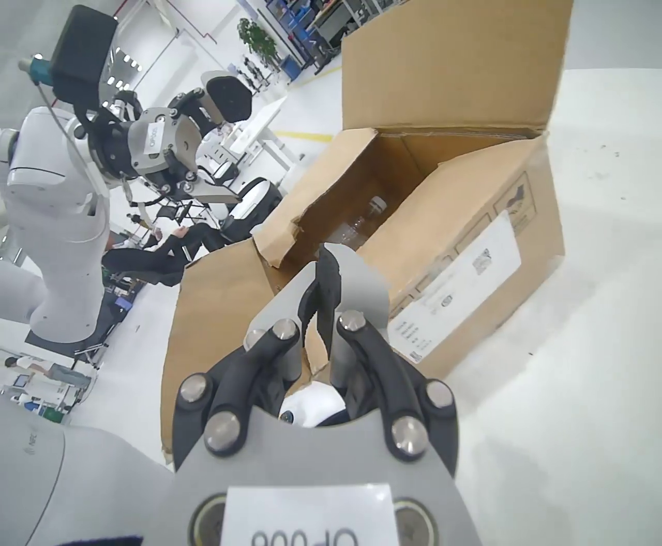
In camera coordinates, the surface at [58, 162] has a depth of 23 cm.
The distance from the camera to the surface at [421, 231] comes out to 19 cm.
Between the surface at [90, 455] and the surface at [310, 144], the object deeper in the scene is the surface at [310, 144].
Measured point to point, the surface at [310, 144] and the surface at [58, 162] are 292 cm apart.
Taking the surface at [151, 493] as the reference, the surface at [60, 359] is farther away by 369 cm.
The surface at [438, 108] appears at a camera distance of 22 cm.
